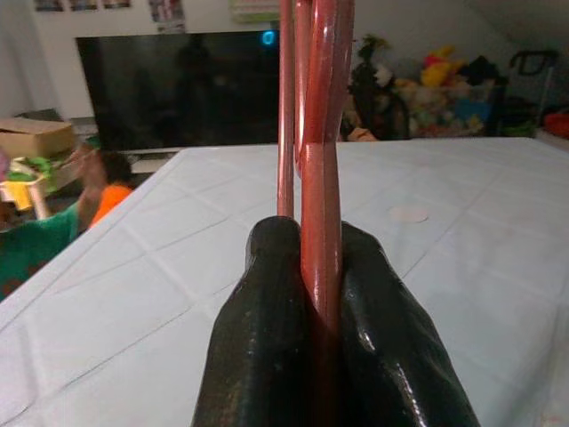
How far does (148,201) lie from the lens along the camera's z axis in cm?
53.3

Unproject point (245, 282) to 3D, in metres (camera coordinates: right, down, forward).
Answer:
(-0.008, 0.013, 0.067)

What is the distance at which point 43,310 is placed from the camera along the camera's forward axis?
0.992ft

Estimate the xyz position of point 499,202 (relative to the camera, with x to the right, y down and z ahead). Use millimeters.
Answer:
(290, -13, 502)

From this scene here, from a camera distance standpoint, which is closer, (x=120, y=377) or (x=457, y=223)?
(x=120, y=377)

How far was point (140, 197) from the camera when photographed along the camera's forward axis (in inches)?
21.52

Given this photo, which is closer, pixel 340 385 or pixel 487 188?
pixel 340 385

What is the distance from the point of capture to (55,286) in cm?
33.4

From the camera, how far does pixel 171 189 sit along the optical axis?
58.3 centimetres

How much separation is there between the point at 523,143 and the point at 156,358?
0.964 meters

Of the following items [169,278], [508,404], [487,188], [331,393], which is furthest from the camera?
[487,188]

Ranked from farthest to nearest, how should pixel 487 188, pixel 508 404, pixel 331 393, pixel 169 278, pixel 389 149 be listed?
1. pixel 389 149
2. pixel 487 188
3. pixel 169 278
4. pixel 508 404
5. pixel 331 393

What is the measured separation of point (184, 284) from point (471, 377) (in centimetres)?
23.9

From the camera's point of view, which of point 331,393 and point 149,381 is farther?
point 149,381

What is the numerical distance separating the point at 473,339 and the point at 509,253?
15.4 centimetres

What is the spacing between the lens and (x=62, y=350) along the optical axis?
259 mm

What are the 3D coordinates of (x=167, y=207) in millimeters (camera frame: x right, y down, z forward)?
(-170, -6, 506)

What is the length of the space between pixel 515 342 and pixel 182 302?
0.258 metres

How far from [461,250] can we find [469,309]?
0.101 metres

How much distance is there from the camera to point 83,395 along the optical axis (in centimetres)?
22.4

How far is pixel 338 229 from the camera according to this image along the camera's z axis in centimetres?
7.3

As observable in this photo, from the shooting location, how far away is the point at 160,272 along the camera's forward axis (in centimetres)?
35.1

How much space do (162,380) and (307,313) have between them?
20.9 centimetres
